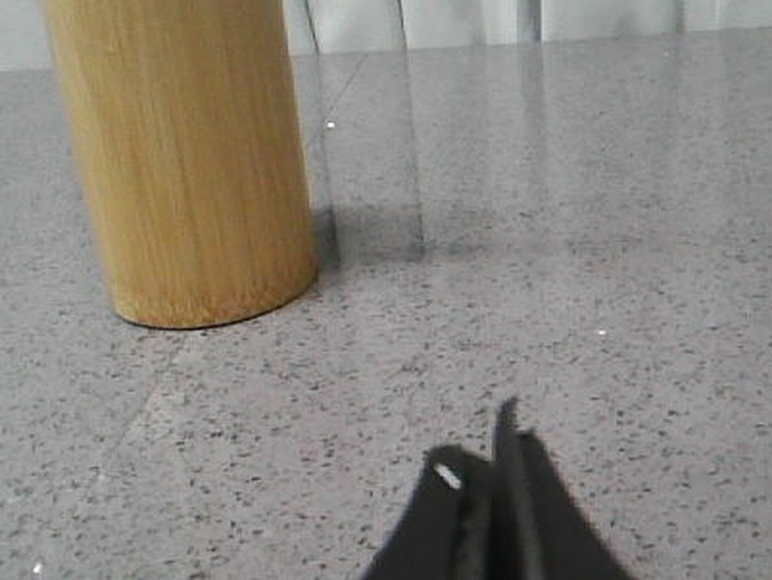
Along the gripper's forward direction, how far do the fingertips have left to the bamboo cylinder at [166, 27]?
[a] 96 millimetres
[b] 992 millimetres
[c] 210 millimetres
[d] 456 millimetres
[c] 210 millimetres
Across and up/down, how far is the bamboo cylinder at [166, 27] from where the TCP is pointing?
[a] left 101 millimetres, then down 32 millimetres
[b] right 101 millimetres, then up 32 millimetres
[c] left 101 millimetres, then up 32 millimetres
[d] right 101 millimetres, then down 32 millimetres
[c] left 101 millimetres, then up 32 millimetres
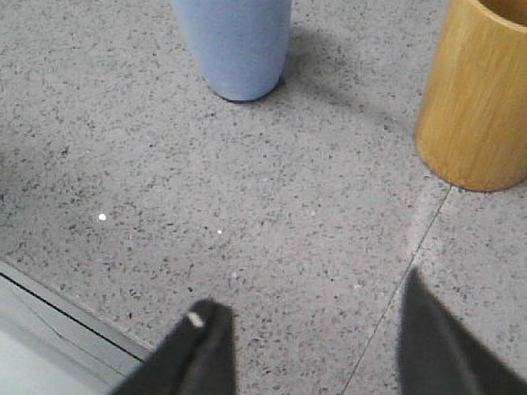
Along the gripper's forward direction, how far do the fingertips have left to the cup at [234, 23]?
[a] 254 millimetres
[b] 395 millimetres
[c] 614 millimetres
[a] 254 millimetres
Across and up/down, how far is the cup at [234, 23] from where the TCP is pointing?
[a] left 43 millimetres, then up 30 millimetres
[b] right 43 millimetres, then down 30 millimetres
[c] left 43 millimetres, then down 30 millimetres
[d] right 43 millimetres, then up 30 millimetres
[a] left 43 millimetres, then up 30 millimetres
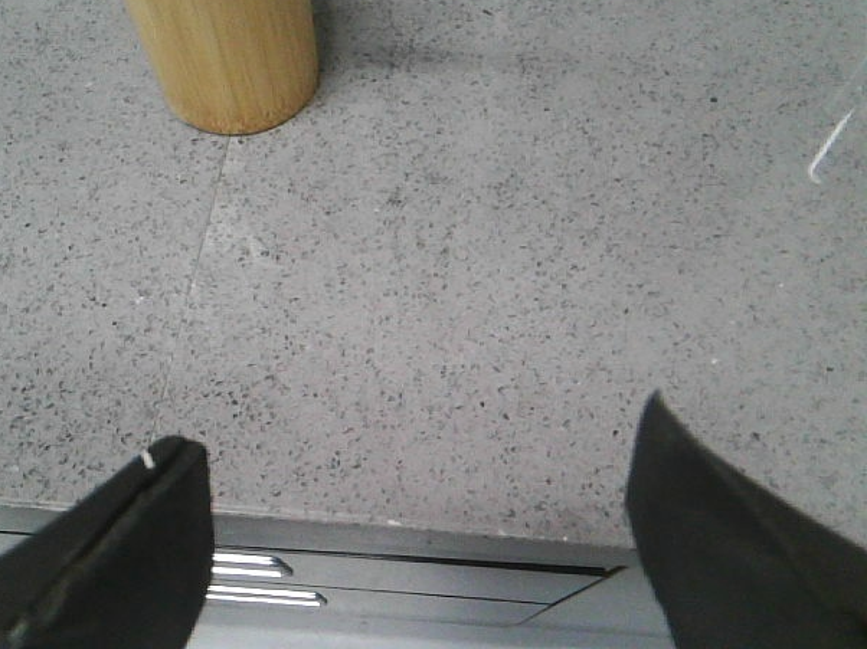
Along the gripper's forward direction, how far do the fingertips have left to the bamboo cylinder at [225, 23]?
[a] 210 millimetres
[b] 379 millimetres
[a] 210 millimetres
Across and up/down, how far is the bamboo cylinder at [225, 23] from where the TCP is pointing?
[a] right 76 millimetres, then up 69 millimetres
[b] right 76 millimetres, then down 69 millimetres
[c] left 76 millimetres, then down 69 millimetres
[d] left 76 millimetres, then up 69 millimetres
[d] left 76 millimetres, then up 69 millimetres
